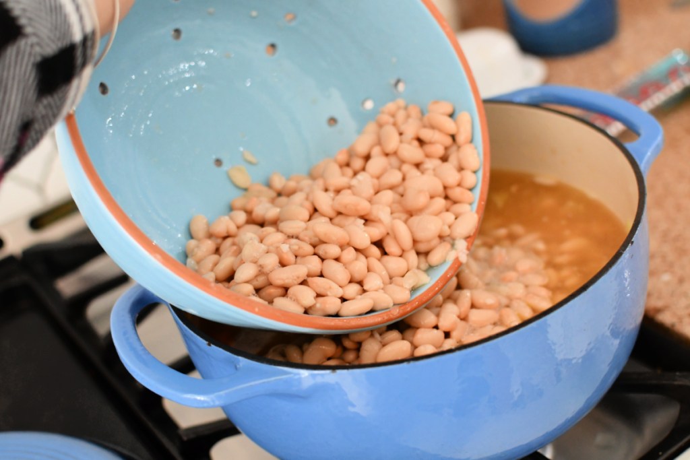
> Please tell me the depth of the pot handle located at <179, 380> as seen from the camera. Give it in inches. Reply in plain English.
The pot handle located at <179, 380> sits about 21.8 inches away.
